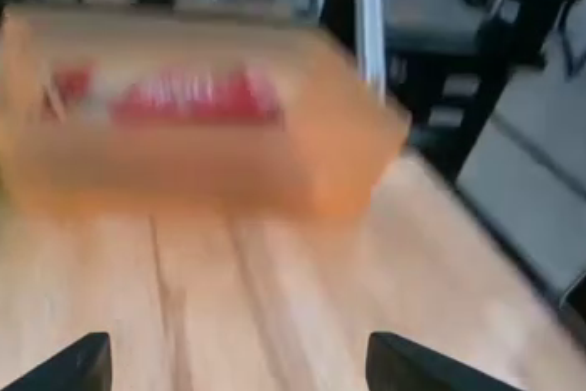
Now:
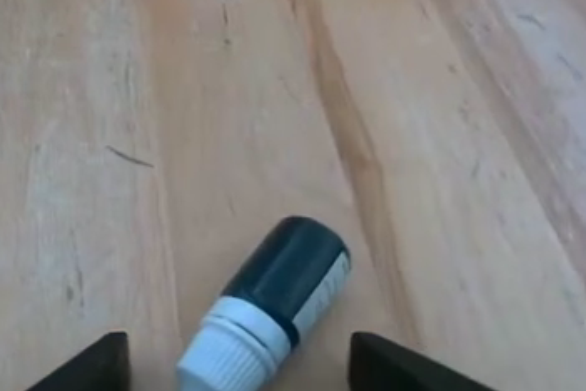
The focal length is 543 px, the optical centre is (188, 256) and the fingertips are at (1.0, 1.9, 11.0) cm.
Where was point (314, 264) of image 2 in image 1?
out of view
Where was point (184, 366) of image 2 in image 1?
out of view
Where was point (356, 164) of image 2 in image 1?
out of view
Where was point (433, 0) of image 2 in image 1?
[256, 327]
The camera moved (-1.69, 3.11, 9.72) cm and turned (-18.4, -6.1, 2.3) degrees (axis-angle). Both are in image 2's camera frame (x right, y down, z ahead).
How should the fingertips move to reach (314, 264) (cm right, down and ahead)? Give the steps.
Same point in image 1: out of view, so can't triangulate
Depth ≈ 11.2 cm
Right of the camera = (x − centre x) × depth ÷ focal length = (314 − 188) × 11.2 ÷ 543 = 2.6 cm
Down from the camera = (y − centre y) × depth ÷ focal length = (264 − 256) × 11.2 ÷ 543 = 0.2 cm
Offset = (right, down, depth) − fingertips = (2.6, 0.2, 11.2) − (1.0, 1.9, 11.0) = (1.6, -1.7, 0.2) cm
Between the fingers? maybe
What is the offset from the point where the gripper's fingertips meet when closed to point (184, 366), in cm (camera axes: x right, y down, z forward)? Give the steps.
Same point in image 1: out of view, so can't triangulate
Depth ≈ 10.2 cm
Right of the camera = (x − centre x) × depth ÷ focal length = (184 − 188) × 10.2 ÷ 543 = -0.1 cm
Down from the camera = (y − centre y) × depth ÷ focal length = (366 − 256) × 10.2 ÷ 543 = 2.1 cm
Offset = (right, down, depth) − fingertips = (-0.1, 2.1, 10.2) − (1.0, 1.9, 11.0) = (-1.1, 0.2, -0.8) cm
Between the fingers? yes
